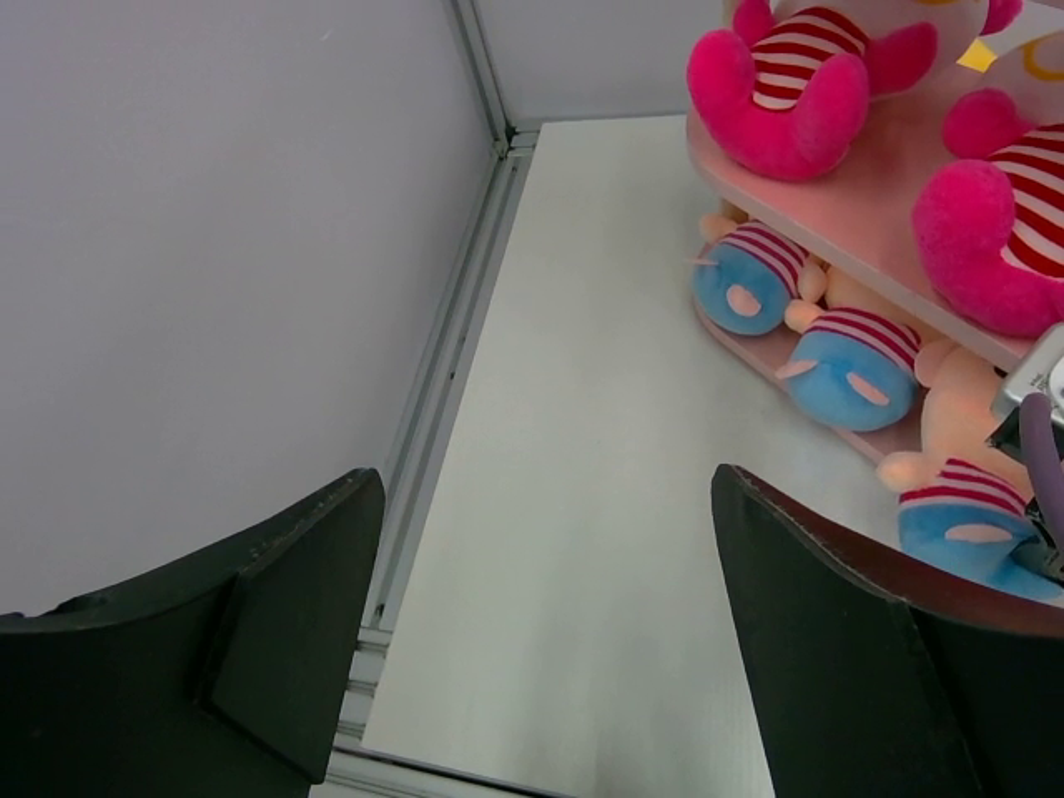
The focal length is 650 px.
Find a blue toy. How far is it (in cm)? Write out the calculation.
Location: (848, 374)
Edges: (790, 358), (914, 380)
Size in the image = sqrt((914 - 790)^2 + (380 - 358)^2) = 126 px
Actual size ≈ 8.3 cm
Distance from the camera = focal length * actual size / size in the image = 650 * 8.3 / 126 = 42.8 cm
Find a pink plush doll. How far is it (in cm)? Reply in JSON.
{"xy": [988, 216], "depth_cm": 27.5}
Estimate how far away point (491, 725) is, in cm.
45.5
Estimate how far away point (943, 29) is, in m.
0.36
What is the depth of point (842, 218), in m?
0.38
